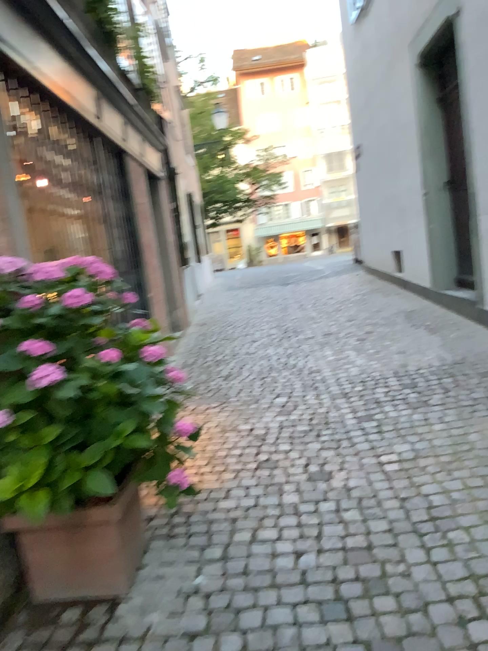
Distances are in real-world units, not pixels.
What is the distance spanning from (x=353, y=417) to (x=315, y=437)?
0.38 metres

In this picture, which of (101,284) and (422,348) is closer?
(101,284)

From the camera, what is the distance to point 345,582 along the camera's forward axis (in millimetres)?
2033

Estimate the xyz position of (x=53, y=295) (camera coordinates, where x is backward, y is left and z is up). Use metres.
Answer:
(-1.97, 0.68, 0.08)

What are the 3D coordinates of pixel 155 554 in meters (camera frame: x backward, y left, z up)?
(-2.35, 0.38, -1.02)

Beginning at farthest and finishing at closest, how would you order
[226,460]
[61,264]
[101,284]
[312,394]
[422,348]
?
1. [422,348]
2. [312,394]
3. [226,460]
4. [101,284]
5. [61,264]

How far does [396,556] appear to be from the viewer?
2143 millimetres

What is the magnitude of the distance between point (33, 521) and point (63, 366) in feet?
1.67

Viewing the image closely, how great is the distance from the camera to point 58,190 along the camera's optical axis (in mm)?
3387

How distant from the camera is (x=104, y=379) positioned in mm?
1982

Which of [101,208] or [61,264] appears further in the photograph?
[101,208]

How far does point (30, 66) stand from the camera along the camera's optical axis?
9.89ft

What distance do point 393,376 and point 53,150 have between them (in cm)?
296

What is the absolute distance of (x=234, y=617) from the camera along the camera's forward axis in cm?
192

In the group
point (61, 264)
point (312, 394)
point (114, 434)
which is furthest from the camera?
point (312, 394)

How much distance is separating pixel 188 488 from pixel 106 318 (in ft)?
3.75

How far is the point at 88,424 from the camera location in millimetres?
1945

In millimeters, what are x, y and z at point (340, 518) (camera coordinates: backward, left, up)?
(-2465, -442, -906)

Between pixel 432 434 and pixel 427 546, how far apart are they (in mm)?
1069

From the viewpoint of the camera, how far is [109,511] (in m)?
2.05

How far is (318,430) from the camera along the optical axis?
3.52m

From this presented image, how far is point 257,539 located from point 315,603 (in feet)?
1.57

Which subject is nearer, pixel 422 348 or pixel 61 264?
pixel 61 264
